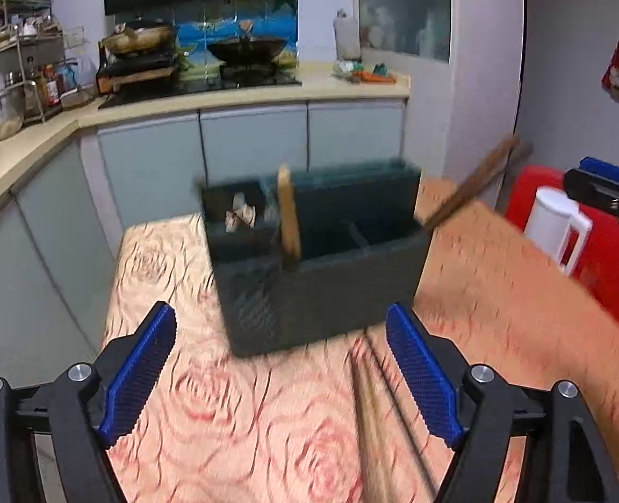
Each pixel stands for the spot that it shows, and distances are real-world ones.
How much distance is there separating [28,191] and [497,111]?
141.3cm

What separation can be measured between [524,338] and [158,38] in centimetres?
132.6

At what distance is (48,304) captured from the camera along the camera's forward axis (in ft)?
2.13

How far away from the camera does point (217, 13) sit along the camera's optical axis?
1.18 meters

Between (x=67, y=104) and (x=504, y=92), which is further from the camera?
(x=67, y=104)

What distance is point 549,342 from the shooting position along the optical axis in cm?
32.5

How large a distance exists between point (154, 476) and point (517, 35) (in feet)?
4.38

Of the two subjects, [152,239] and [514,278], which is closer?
[514,278]

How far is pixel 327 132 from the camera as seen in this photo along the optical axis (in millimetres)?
1113

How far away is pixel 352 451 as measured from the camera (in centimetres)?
24.8

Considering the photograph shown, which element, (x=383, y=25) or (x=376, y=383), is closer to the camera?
(x=376, y=383)

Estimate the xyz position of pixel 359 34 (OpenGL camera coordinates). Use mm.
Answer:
(270, 1054, -1364)

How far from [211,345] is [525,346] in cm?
36.3

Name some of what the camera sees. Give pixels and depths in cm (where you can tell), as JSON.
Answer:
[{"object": "rose-patterned tablecloth", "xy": [258, 446], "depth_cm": 24.9}, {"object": "dark green utensil holder", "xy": [317, 258]}, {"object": "wooden stick", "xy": [288, 215], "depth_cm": 22.3}]

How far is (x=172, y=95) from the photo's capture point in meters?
0.95

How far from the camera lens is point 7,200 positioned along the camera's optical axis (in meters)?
0.50

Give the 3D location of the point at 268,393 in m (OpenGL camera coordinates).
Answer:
(-0.036, -0.136, -0.295)

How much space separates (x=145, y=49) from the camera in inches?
36.67
